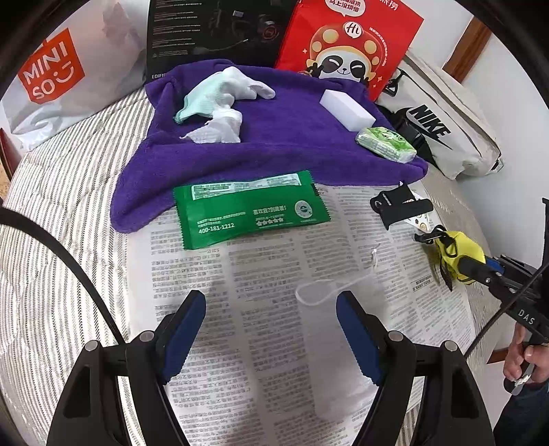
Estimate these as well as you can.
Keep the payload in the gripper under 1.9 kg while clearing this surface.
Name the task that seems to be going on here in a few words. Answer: Picking up and sorting tabletop items.
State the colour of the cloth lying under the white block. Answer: The cloth is purple.
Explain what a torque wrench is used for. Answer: A torque wrench is used to tighten a nut or bolt to a specific torque.
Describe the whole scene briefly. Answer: A cluttered, light-coloured striped surface holds a cloth, packets, wrappers and bags, with a red panda-printed package at the back. Black gripper fingers show along the bottom edge, and a hand at the right holds a black tool gripping a crumpled yellow item.
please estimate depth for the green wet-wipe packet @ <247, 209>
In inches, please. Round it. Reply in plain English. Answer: About 7 inches from the camera.
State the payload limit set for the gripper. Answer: The gripper's payload must stay under 1.9 kg.
